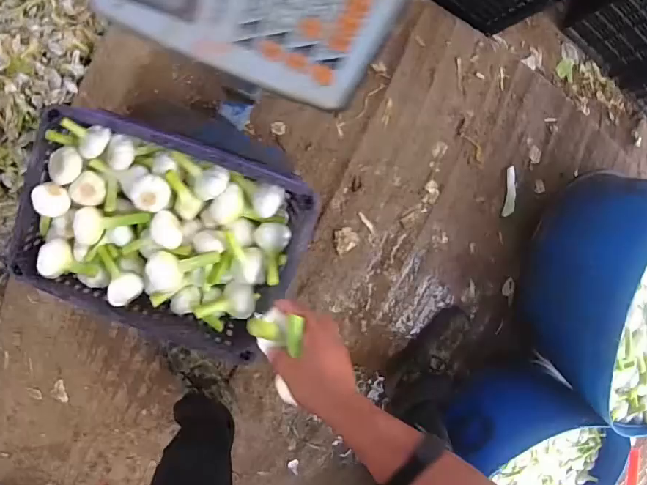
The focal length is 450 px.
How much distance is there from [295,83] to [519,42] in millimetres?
1072

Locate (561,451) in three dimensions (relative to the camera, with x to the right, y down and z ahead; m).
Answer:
(0.707, 0.572, 1.054)

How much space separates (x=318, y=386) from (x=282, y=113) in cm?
65.9

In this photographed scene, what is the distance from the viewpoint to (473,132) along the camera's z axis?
3.401ft

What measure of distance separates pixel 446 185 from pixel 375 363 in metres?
0.469

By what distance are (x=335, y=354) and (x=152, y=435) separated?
2.691 feet

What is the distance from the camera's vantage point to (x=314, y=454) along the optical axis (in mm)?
1147

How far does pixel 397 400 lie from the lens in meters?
1.019

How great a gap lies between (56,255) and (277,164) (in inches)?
17.57

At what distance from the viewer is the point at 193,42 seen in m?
0.331

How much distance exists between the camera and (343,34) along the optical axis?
306mm

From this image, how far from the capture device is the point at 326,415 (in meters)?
0.452

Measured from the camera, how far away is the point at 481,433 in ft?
3.013

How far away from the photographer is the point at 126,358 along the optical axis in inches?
40.12

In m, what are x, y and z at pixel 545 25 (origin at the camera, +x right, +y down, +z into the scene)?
(0.713, -0.638, 1.150)

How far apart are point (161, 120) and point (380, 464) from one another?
78.5cm

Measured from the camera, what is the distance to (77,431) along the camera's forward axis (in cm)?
104.3

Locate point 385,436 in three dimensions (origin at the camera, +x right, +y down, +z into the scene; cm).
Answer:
(7.2, 20.1, 44.2)
